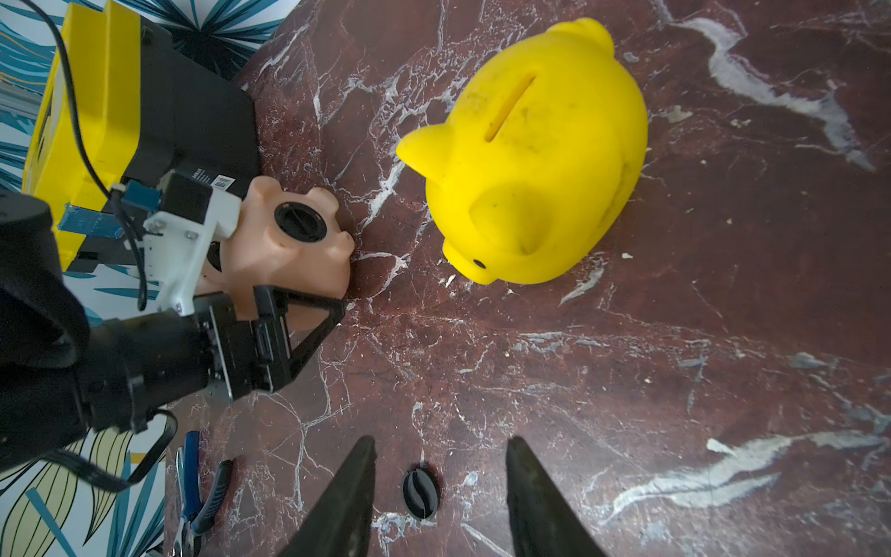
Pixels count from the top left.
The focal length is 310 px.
What's the horizontal offset of the yellow piggy bank near (530, 159) from the tool tip in this view? Roughly is fine. 4 cm to the right or so.
Figure out whether the pink piggy bank near (289, 251) lies left or right of the hand. Confirmed: left.
Does the loose black plug appear on the right-hand side relative to the gripper? True or false? False
